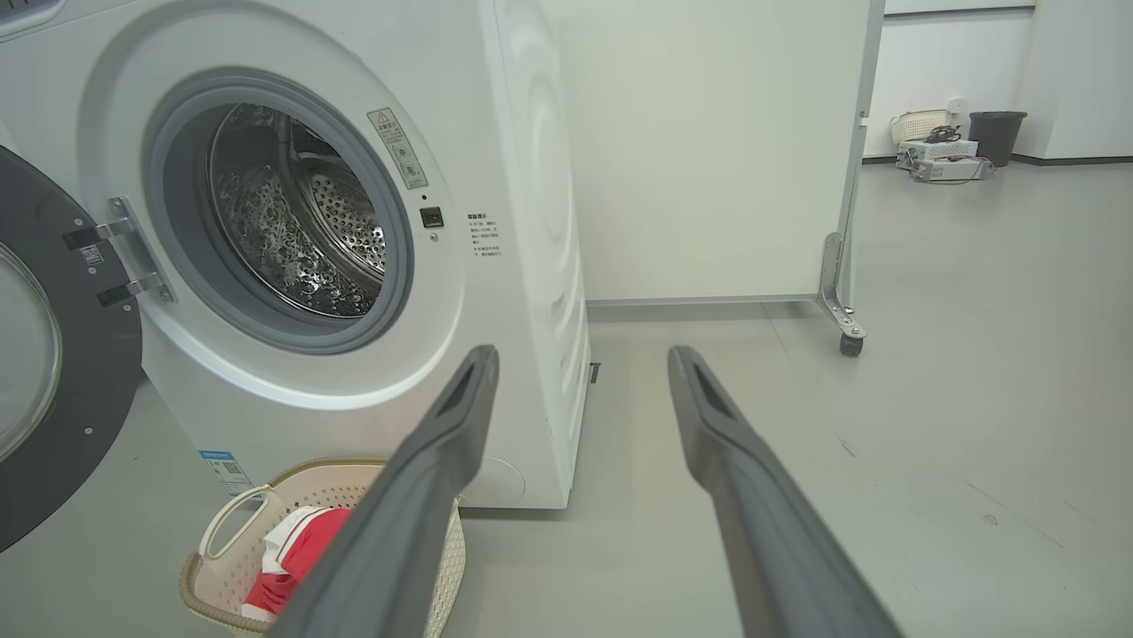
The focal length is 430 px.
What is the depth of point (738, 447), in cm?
8.5
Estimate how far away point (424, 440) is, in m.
0.083
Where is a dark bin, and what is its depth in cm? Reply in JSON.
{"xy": [995, 137], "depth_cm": 272.0}
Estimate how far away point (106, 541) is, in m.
0.748
